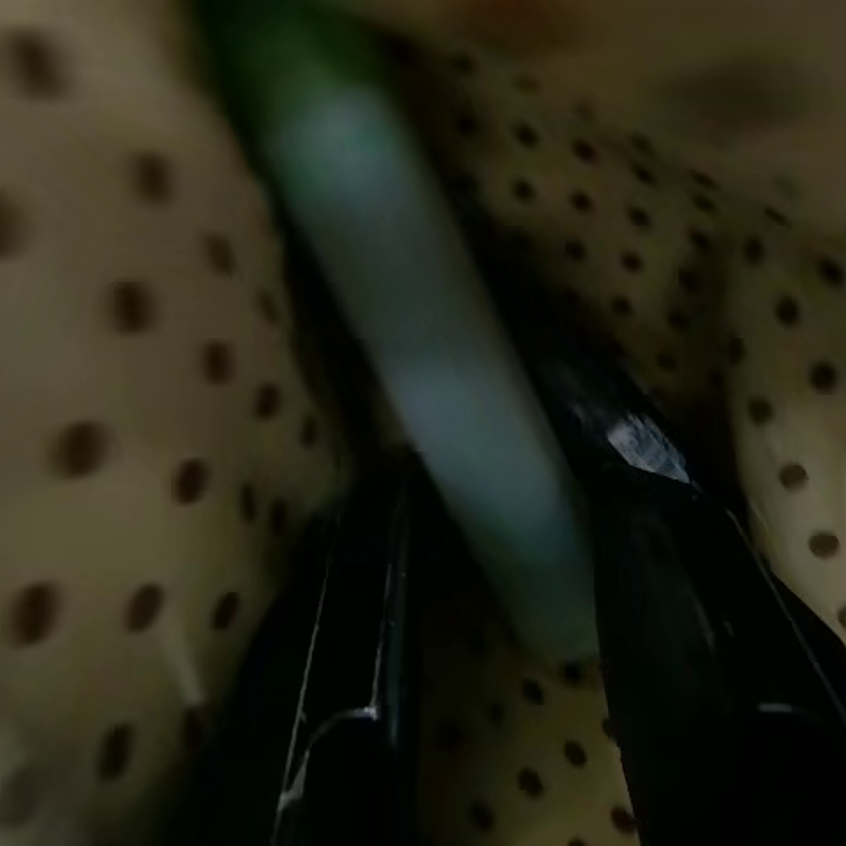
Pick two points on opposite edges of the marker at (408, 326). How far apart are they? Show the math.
True size ≈ 1.6 cm
Opposite edges: (363, 350), (485, 286)
Size in the image = √((485 - 363)² + (350 - 286)²) = 138 px
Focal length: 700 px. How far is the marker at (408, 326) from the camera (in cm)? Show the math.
Depth = focal length · true size / size in the image = 700 · 1.6 / 138 = 8.1 cm
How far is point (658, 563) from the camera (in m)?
0.071
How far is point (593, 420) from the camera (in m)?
0.093
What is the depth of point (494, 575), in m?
0.092
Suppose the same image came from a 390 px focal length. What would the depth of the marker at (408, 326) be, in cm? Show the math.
Depth = focal length · true size / size in the image = 390 · 1.6 / 138 = 4.5 cm
